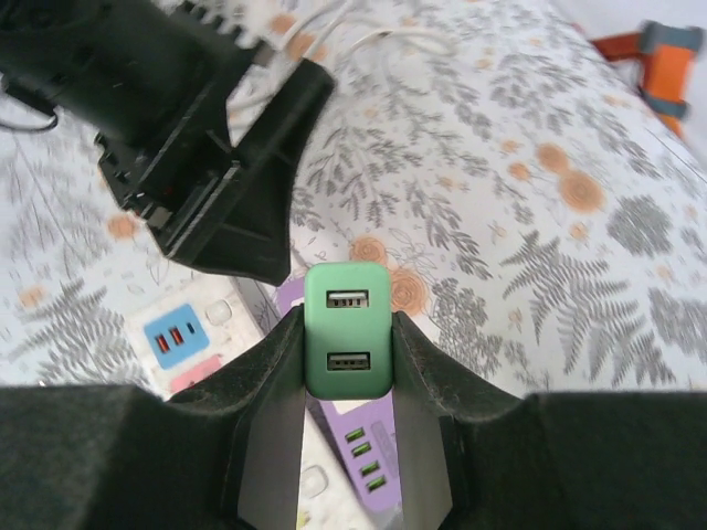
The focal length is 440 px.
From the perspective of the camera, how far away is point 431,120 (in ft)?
1.337

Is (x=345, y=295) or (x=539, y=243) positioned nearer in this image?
(x=345, y=295)

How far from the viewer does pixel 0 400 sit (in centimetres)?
3.5

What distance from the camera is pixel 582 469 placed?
0.031 metres

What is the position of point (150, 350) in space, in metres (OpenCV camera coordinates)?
(-0.136, 0.058, 0.286)

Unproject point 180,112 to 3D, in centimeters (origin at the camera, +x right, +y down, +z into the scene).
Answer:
(-7.0, -6.1, 17.3)

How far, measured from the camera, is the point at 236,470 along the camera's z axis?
0.190 ft

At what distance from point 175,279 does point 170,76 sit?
200 millimetres

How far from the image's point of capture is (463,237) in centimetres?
36.6

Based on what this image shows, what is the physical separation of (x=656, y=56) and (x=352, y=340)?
0.492 metres

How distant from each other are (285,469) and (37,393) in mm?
59

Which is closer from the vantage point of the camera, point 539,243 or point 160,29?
point 160,29

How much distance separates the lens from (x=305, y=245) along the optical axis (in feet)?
1.158

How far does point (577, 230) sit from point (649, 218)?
0.072 metres

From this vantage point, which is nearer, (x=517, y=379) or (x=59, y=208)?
(x=517, y=379)

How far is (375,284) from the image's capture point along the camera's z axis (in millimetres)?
128

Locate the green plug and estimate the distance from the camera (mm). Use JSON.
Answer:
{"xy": [346, 359], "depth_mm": 124}

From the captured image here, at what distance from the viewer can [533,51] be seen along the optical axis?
1.474 feet
